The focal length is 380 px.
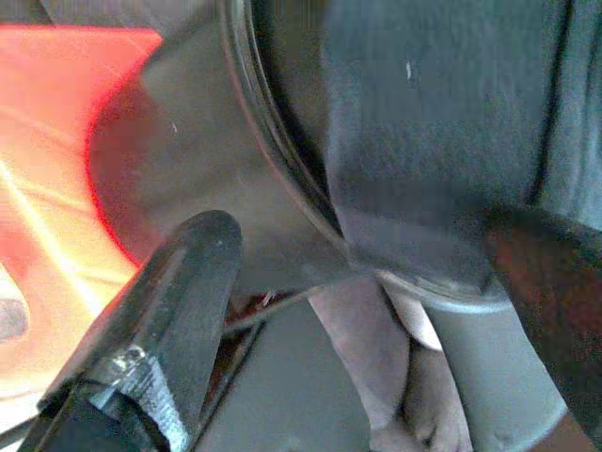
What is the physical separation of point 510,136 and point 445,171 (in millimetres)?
21

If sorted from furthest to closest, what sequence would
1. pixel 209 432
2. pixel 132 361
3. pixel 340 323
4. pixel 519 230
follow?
pixel 340 323
pixel 209 432
pixel 519 230
pixel 132 361

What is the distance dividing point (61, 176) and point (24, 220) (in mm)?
51

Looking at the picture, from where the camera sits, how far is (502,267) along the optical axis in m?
0.09

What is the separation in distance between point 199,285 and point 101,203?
0.31m

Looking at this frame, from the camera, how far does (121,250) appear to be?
35.5 cm

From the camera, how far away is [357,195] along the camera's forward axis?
0.11 metres

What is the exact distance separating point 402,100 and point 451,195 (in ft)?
0.10

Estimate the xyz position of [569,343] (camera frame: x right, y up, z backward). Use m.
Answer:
(0.049, -0.023, -0.070)

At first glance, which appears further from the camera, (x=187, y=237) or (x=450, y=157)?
(x=450, y=157)

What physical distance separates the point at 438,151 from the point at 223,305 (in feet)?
0.21

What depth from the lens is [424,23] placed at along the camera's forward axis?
95 millimetres

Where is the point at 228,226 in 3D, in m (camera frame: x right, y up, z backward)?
(-0.017, -0.002, -0.090)

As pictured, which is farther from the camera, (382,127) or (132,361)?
(382,127)

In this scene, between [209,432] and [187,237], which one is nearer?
[187,237]

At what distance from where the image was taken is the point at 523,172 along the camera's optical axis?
0.11 m

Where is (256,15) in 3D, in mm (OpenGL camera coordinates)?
(-21, 97, -181)

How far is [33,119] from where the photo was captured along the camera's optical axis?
31.9 cm

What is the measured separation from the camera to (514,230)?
89 millimetres

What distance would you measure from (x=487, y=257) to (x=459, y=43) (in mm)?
55

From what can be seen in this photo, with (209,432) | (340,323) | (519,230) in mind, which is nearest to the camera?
(519,230)

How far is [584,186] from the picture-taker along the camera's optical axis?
0.357 feet

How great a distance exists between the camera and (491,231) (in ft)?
0.32
